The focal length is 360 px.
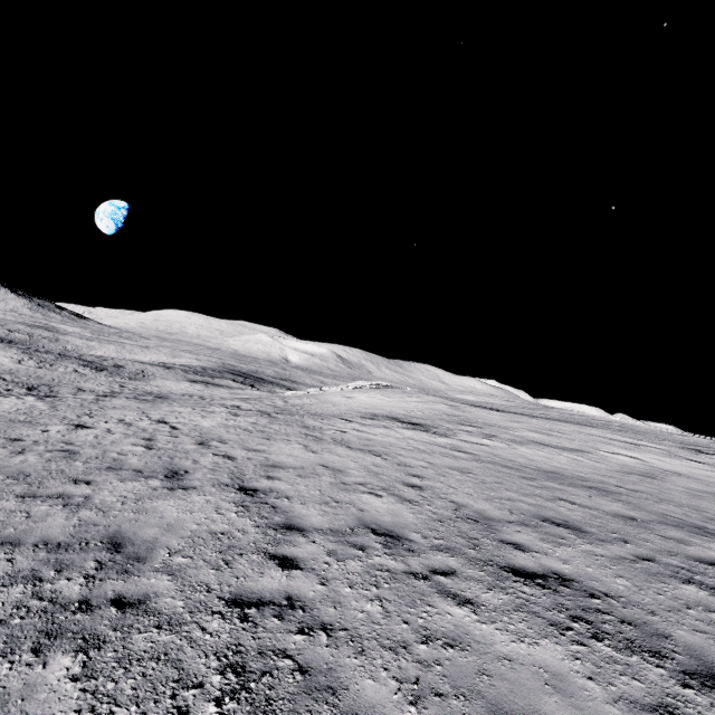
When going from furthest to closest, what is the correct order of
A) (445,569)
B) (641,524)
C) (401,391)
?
(401,391) > (641,524) > (445,569)

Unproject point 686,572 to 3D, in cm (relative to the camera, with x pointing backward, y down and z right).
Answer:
(-613, 369, 564)

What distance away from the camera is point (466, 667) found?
359cm

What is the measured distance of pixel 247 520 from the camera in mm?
6668

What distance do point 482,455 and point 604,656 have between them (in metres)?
10.9

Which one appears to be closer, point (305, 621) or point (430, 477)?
point (305, 621)

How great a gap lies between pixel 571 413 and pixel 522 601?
39.1 meters

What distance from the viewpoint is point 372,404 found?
26.3 m

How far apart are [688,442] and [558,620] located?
29.3m

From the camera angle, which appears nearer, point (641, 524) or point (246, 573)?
point (246, 573)

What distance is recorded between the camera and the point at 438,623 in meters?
4.21

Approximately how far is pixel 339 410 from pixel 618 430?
69.6 feet

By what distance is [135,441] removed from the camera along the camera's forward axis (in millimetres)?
12531

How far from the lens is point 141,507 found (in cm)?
690

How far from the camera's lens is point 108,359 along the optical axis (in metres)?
58.6

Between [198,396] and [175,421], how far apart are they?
56.1ft

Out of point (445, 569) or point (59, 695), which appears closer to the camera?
point (59, 695)

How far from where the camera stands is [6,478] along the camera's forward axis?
8094 mm

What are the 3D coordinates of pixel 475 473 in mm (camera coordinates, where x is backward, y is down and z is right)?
(-11336, 3666, 3737)

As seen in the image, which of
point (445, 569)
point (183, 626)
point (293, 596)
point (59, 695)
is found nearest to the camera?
point (59, 695)

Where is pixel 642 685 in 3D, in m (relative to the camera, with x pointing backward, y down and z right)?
(-3.56, 3.27, 2.84)

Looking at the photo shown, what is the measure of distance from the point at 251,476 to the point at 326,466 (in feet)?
7.64

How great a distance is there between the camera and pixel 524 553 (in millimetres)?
6207
